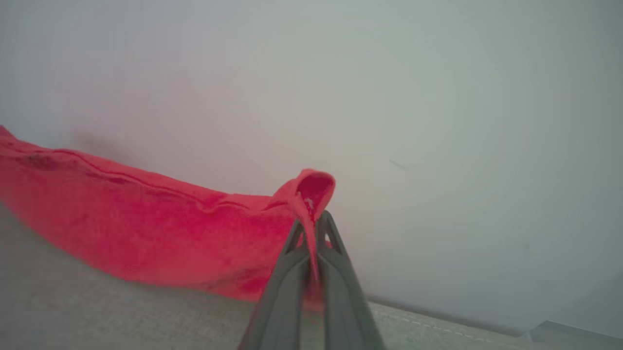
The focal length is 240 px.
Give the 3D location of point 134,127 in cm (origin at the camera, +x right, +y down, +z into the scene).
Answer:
(-17.1, -4.6, 22.8)

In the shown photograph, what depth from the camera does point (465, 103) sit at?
0.559 ft

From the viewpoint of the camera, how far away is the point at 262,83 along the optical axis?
0.18 metres

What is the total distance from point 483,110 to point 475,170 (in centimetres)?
4.7

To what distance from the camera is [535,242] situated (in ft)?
0.70

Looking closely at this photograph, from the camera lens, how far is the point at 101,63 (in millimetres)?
203

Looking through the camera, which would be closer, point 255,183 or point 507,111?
point 507,111

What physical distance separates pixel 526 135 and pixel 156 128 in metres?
0.31

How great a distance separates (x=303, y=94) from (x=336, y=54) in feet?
0.14

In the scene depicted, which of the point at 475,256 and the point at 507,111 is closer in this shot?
the point at 507,111

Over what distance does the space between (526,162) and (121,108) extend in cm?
34.8

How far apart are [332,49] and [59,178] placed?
0.748ft

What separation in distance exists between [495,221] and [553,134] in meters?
0.08

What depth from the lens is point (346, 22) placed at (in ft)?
0.61

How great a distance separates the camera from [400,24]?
18.1 centimetres

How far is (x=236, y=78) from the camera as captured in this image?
0.18m

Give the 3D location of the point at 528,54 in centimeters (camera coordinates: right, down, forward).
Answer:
(15.7, -8.7, 16.3)

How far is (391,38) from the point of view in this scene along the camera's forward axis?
0.602ft

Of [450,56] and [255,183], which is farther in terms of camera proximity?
[255,183]

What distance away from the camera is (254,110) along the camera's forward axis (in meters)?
0.19

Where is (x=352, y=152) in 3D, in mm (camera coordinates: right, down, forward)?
(36, -19, 199)
